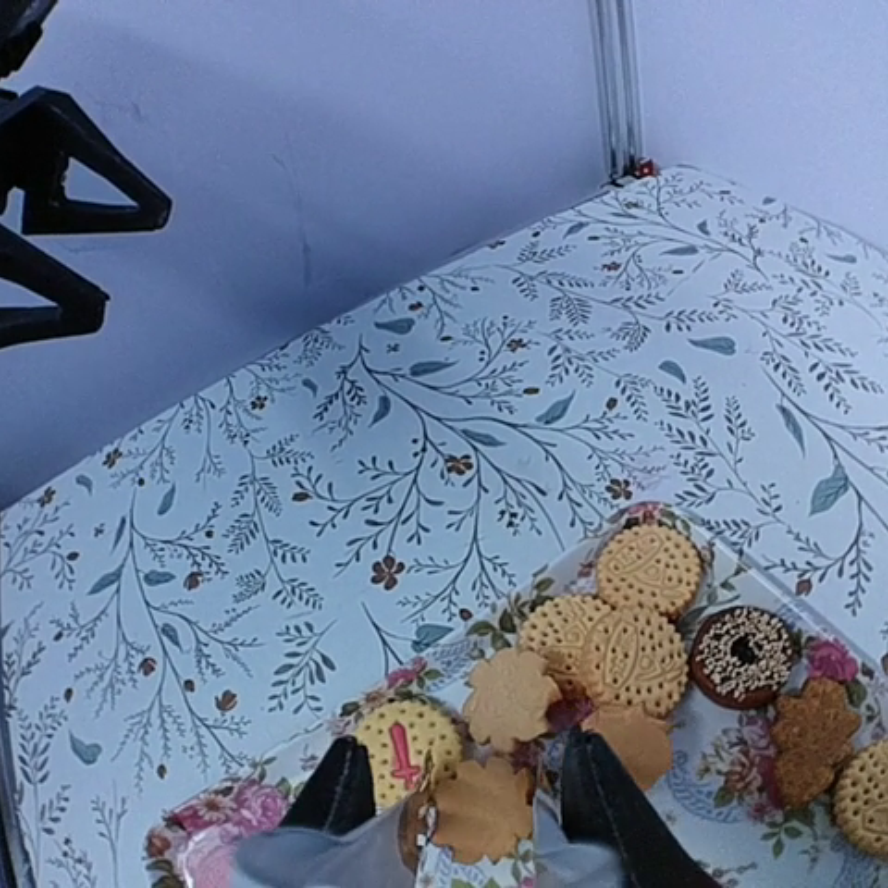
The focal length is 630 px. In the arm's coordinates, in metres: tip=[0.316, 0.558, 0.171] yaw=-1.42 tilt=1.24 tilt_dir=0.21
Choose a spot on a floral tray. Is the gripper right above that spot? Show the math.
Floral tray: at (715, 800)
Going straight down, the gripper lands at: (544, 864)
Gap right in the image ≈ 0.068 m
Gap up in the image ≈ 0.016 m
Image right, in the arm's axes = (cos(yaw), sin(yaw)) = (cos(-1.42), sin(-1.42)) = (0.150, -0.989)
Image up, in the arm's axes = (-sin(yaw), cos(yaw)) = (0.989, 0.150)
Move = gap right * image right + gap up * image up = 0.068 * (0.150, -0.989) + 0.016 * (0.989, 0.150) = (0.026, -0.065) m
Target = tip + move = (0.316, 0.558) + (0.026, -0.065) = (0.342, 0.493) m
Length of the move = sqrt(0.026^2 + (-0.065)^2) = 0.070 m
Lined up (within 0.02 m)? 0.070 >= 0.02, so no
